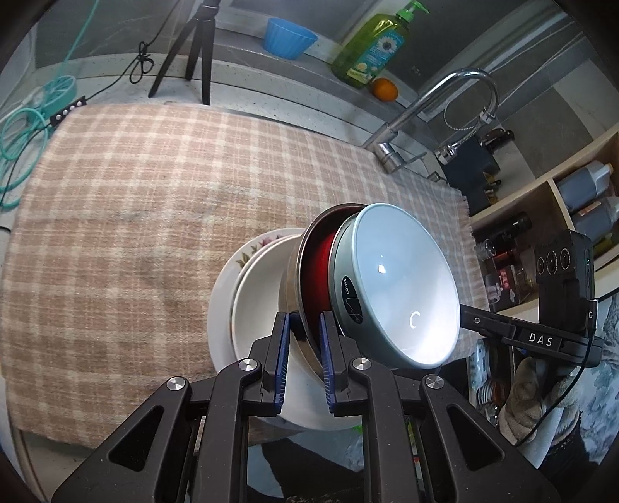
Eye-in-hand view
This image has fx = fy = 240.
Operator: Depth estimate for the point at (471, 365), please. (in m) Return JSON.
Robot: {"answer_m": 0.878}
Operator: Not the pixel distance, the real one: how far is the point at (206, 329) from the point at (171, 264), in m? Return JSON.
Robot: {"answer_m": 0.067}
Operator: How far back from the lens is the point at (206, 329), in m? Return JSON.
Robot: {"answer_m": 0.195}
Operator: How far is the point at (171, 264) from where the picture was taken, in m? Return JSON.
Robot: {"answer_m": 0.195}
